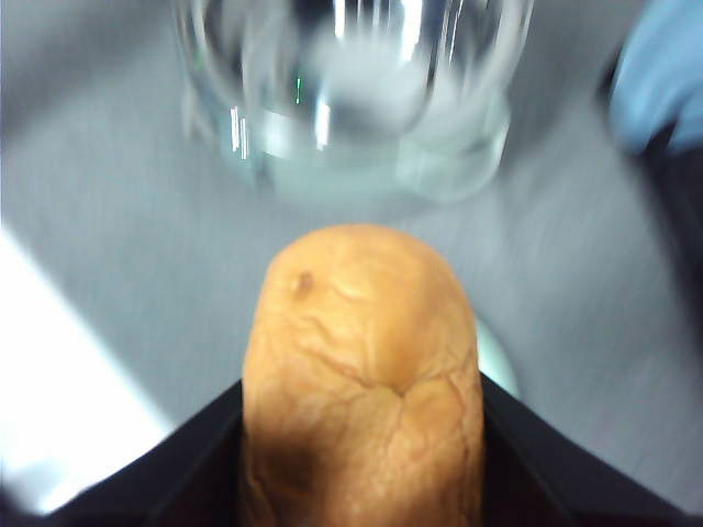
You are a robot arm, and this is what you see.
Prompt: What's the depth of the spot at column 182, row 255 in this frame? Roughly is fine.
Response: 44 centimetres.

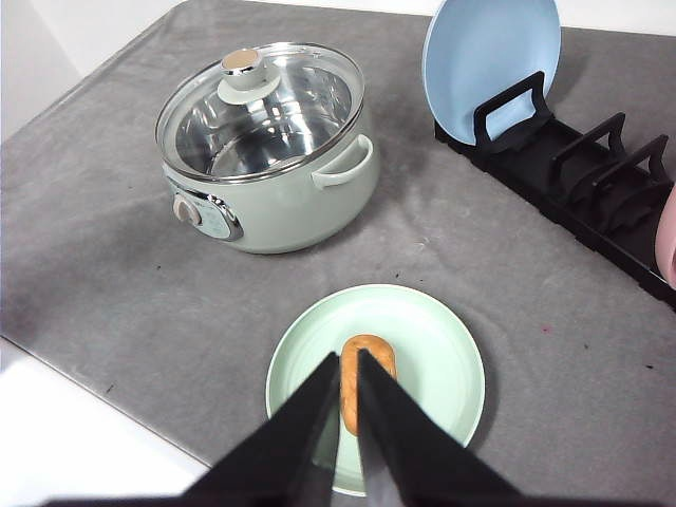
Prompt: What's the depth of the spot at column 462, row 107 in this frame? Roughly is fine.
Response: 60 centimetres.

